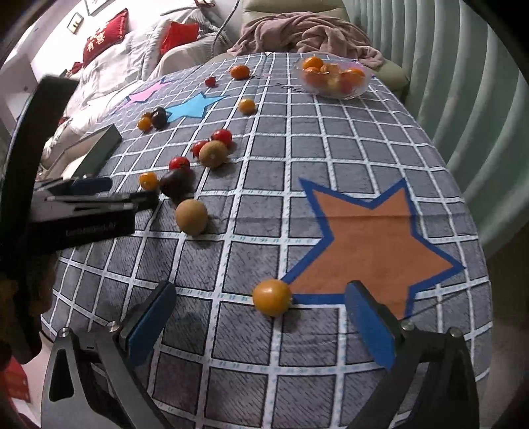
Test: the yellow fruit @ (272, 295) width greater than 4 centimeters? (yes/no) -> no
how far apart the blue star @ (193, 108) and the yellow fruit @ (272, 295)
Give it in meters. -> 0.313 meters
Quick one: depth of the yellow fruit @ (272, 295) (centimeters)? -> 10.4 centimeters
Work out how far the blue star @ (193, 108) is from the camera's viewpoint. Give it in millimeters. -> 281 millimeters
